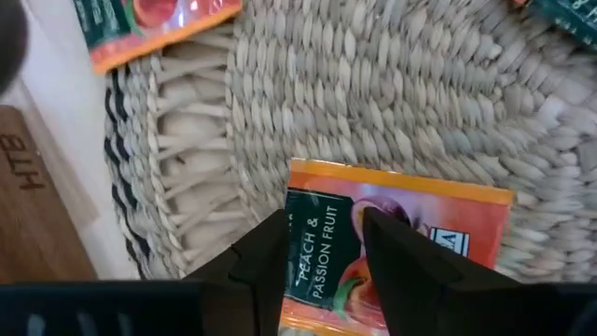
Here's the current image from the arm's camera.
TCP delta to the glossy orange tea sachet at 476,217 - Right by 0.044 metres, up by 0.011 metres, back by 0.015 metres.
